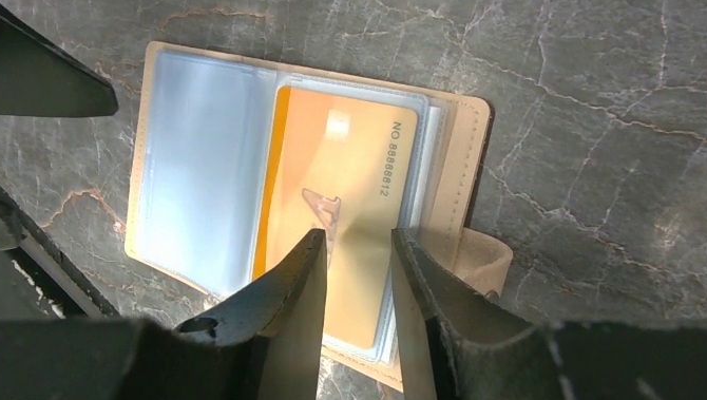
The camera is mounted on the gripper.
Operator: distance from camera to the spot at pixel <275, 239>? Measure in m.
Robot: 0.175 metres.
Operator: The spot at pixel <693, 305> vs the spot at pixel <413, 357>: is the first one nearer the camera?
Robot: No.
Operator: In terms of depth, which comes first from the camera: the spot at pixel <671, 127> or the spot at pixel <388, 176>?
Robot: The spot at pixel <671, 127>.
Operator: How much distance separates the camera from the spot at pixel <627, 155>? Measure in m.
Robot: 0.122 metres.
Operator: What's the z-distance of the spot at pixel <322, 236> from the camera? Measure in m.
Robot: 0.136 metres.
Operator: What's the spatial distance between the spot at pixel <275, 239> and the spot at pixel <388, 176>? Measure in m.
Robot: 0.053 metres.
